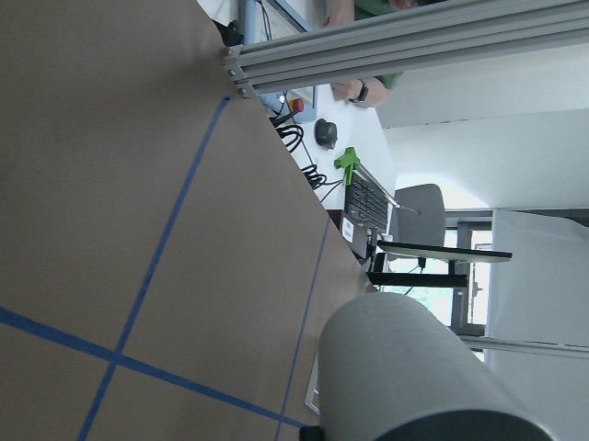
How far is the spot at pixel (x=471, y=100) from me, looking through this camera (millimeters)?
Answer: 2279mm
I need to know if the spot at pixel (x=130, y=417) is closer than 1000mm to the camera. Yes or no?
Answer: Yes
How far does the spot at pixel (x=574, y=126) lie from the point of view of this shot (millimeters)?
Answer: 2106mm
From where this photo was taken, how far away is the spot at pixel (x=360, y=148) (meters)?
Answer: 1.397m
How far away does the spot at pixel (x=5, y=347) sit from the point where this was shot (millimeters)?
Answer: 319mm
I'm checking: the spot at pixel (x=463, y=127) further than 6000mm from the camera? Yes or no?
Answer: No
